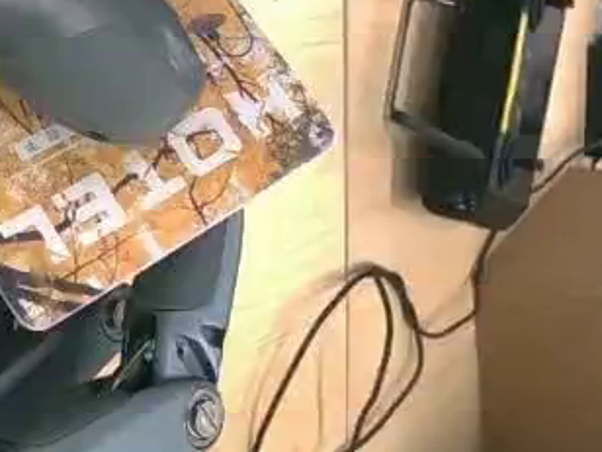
Prompt: Distance of the surface at 470,106 relative to the surface at 546,51?
Response: ~75 mm

Prompt: How far is the surface at 546,51 from where the picture was taken?
Response: ~582 mm

Prompt: what is distance of the surface at 438,108 to the camera
Response: ~598 mm

Prompt: Find the depth of the surface at 470,106.
Response: ~548 mm

Prompt: Give the depth of the surface at 464,10 relative to the camera.
Response: ~562 mm

